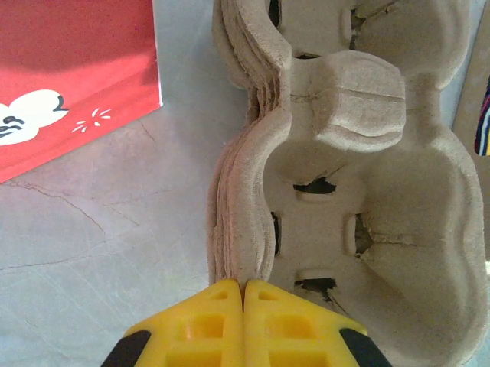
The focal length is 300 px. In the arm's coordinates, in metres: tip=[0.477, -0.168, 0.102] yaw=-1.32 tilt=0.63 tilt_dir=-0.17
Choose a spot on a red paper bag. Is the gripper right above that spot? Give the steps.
Red paper bag: at (79, 74)
Where the gripper would land: (203, 263)
Offset right in the picture ≈ -0.050 m
Offset up in the picture ≈ 0.068 m
Picture right, in the arm's axes = (cos(yaw), sin(yaw)) = (cos(-1.32), sin(-1.32)) = (0.248, -0.969)
Picture up, in the arm's axes = (-sin(yaw), cos(yaw)) = (0.969, 0.248)
Move = offset right × picture right + offset up × picture up = -0.050 × (0.248, -0.969) + 0.068 × (0.969, 0.248) = (0.053, 0.065) m
New position = tip + move = (0.477, -0.168) + (0.053, 0.065) = (0.530, -0.103) m
Length of the move = √(0.053² + 0.065²) = 0.084 m
Lined up (within 0.02 m)? 0.084 ≥ 0.02, so no
